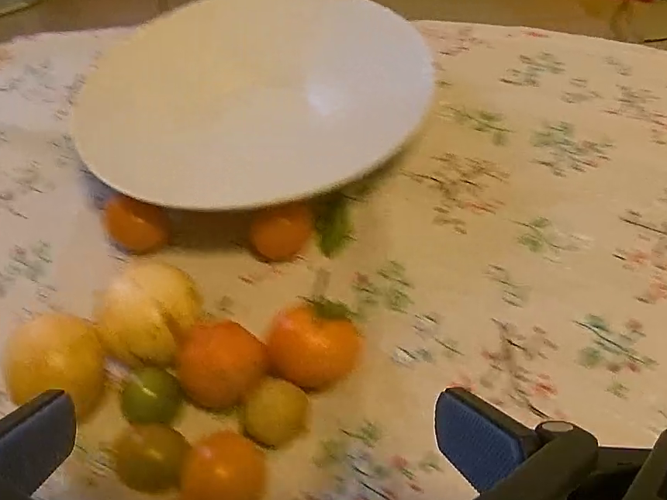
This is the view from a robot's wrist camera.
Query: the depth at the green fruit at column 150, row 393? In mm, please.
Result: 233mm.
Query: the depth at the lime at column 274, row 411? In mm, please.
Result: 219mm.
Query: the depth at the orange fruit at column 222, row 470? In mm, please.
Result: 203mm.
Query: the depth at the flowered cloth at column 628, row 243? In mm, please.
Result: 244mm.
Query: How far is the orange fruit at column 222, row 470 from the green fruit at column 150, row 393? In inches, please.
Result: 2in.
